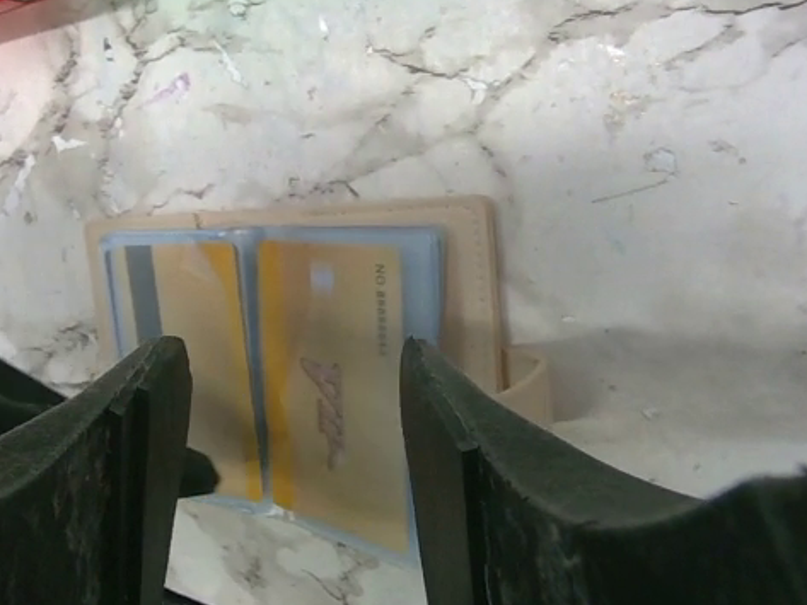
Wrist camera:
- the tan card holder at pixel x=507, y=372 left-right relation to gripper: Right
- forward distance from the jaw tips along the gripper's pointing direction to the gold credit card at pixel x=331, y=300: 5.2 cm
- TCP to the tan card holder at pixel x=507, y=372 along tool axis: 2.2 cm
